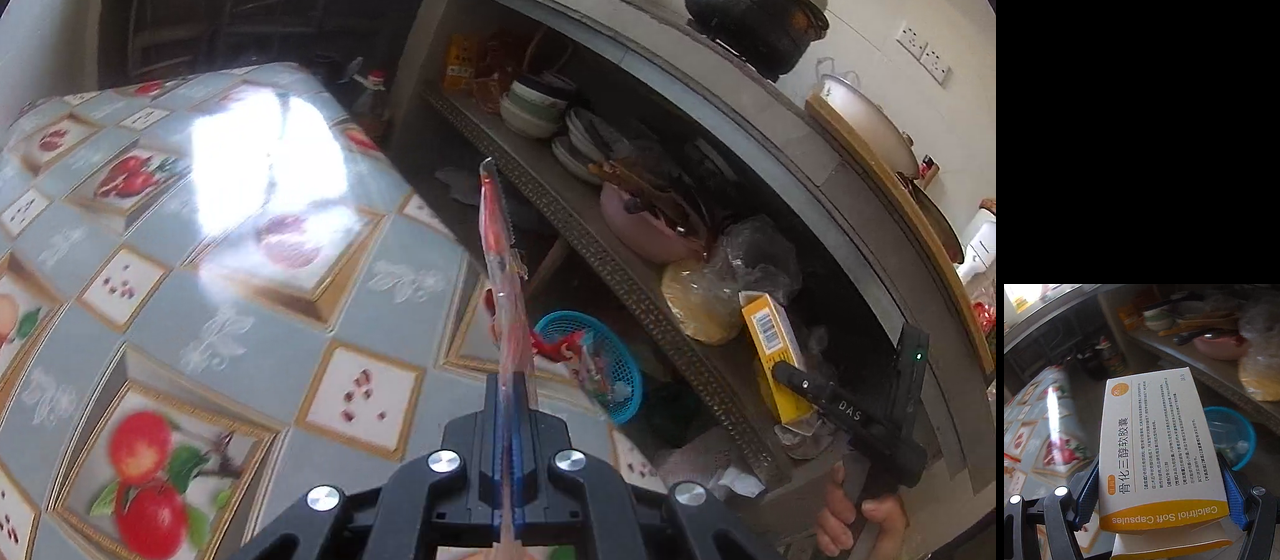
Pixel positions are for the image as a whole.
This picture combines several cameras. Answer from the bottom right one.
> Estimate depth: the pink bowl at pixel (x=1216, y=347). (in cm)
43.6cm
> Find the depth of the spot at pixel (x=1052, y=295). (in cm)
112.7cm
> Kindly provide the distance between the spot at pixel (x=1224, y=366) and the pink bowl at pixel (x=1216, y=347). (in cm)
6.4cm
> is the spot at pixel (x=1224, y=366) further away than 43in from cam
no
